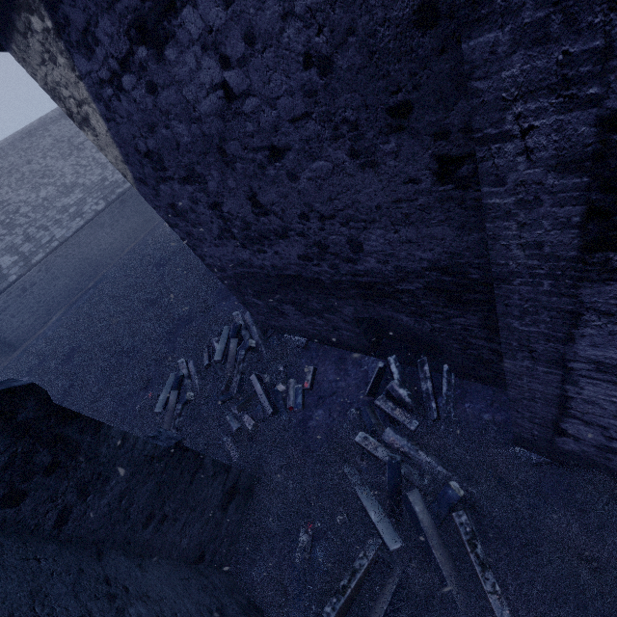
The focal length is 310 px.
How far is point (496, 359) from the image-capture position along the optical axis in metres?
4.20

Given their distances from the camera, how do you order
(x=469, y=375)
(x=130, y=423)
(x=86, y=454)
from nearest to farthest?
(x=86, y=454) → (x=469, y=375) → (x=130, y=423)

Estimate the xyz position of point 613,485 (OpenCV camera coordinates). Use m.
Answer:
(3.34, 1.94, 3.38)

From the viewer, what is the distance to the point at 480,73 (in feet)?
4.29

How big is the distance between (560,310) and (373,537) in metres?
3.68

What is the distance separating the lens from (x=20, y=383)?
2.94 m

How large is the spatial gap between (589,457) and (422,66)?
4099mm

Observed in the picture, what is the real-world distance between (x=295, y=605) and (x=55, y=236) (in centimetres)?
2420

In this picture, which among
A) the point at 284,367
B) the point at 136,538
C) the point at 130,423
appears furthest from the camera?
the point at 130,423

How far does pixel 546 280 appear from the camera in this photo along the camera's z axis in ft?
6.26

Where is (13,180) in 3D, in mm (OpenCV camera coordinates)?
(-19949, -8624, 20828)

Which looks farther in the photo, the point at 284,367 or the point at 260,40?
the point at 284,367

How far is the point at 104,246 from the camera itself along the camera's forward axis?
854 inches

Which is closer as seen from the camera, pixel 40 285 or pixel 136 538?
pixel 136 538

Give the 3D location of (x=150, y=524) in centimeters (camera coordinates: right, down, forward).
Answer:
(-191, 262, 374)

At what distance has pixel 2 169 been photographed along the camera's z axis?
21.1m

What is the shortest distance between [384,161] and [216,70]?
1.73 metres

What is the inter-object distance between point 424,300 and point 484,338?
0.93m

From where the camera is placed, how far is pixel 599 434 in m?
2.88

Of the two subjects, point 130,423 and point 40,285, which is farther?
point 40,285

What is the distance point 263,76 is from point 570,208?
2.45 metres

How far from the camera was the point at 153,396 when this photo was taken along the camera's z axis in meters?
8.40

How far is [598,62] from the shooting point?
1.11 meters
